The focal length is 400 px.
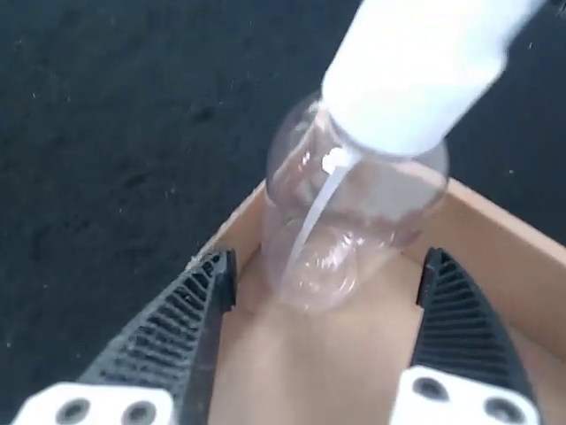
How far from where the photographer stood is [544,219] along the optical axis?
0.187 metres

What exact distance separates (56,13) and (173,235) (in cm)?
15.4

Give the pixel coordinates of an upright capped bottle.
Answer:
(355, 207)

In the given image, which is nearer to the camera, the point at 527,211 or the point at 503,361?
the point at 503,361

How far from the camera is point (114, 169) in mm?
189

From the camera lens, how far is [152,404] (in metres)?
0.074

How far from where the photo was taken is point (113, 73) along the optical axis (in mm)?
212

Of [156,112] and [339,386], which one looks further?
[156,112]

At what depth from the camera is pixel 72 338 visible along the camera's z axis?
0.159 meters

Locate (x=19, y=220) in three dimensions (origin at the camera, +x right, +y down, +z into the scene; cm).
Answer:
(-11.4, 0.6, 17.8)

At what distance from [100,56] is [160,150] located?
7.0 cm

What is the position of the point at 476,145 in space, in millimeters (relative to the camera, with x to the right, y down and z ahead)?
(99, -31, 201)

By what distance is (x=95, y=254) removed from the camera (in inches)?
6.81

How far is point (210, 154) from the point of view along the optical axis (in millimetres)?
194

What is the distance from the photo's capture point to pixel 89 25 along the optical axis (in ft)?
0.736

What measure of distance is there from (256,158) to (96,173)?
74 mm

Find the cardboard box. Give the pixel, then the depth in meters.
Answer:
(504, 239), 0.125 meters

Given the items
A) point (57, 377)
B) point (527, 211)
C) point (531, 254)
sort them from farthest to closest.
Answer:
point (527, 211), point (57, 377), point (531, 254)
